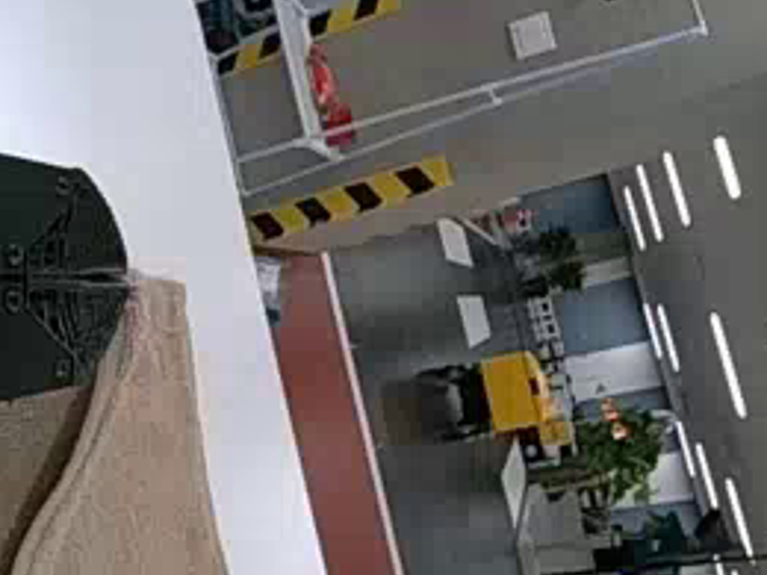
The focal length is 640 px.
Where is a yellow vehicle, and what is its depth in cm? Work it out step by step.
Location: (505, 393)
Endpoints: (495, 358), (495, 431)
Apparent size = 431 - 358 = 73 px
Physical size ≈ 53.8 cm
Depth = focal length · physical size / apparent size = 640 · 53.8 / 73 = 471.7 cm
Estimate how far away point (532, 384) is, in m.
4.628
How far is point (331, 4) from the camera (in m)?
2.279
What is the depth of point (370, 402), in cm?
337.0
